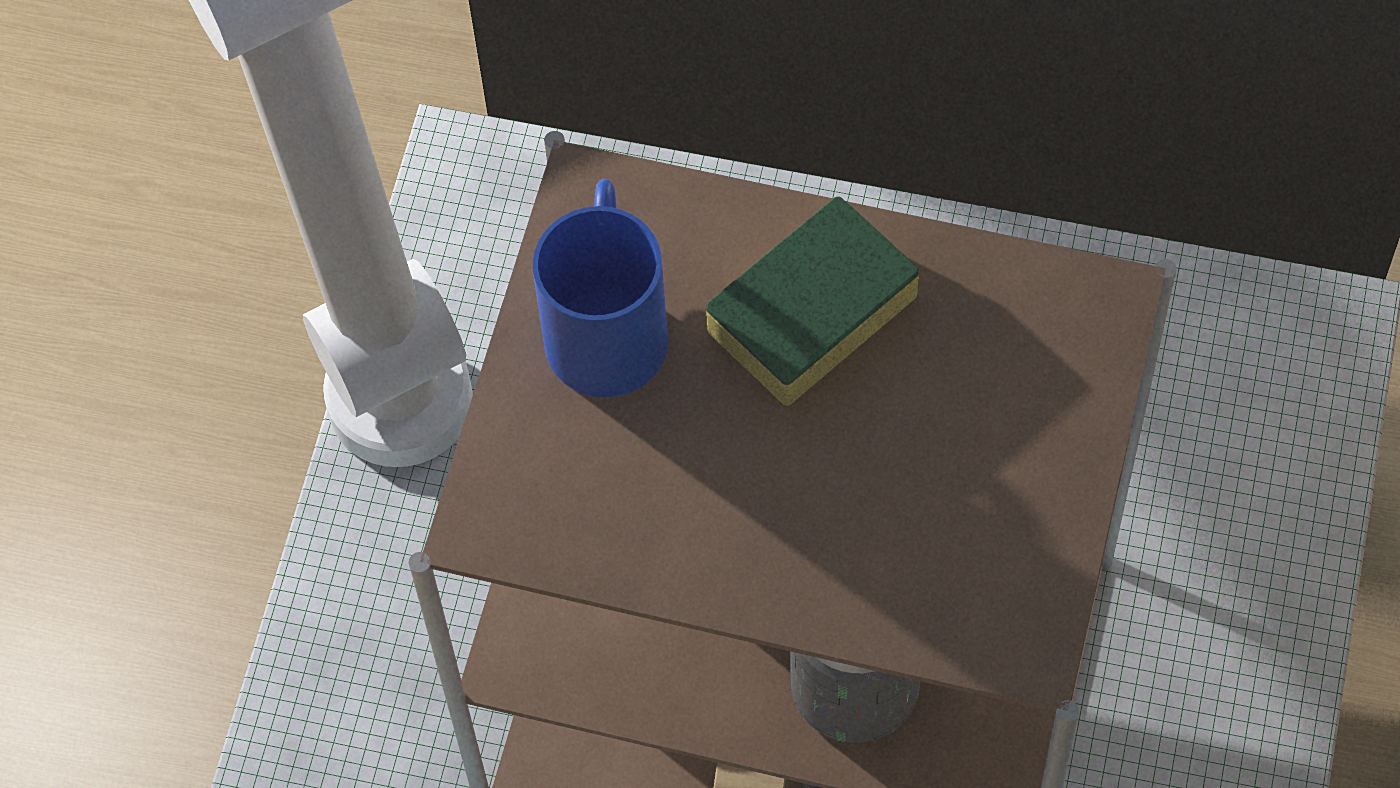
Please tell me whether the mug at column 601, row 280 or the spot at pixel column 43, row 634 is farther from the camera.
spot at pixel column 43, row 634
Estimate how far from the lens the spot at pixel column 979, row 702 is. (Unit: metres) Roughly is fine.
2.0
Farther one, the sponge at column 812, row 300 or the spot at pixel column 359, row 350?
spot at pixel column 359, row 350
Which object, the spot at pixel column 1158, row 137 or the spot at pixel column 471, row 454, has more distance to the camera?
spot at pixel column 1158, row 137
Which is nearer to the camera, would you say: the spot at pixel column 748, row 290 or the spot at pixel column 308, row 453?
spot at pixel column 748, row 290
